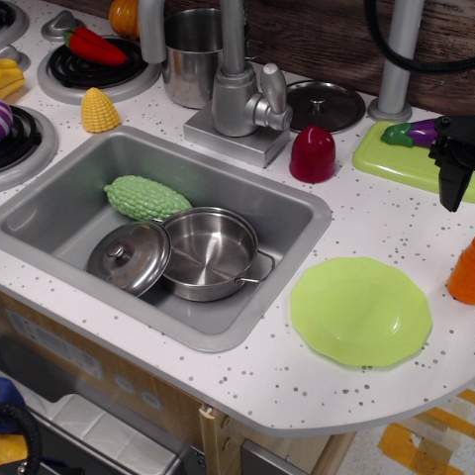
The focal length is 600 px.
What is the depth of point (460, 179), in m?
0.370
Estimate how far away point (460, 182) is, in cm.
37.2
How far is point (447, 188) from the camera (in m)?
0.382
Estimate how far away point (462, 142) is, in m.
0.364
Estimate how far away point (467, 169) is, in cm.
36.6
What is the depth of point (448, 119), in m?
0.361
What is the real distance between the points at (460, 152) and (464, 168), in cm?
1.0
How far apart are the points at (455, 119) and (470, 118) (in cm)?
0.9
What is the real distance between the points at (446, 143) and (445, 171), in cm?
1.8
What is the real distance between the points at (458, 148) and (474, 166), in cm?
1.7
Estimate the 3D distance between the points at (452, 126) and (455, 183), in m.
0.038
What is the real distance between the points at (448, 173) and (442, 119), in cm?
3.4
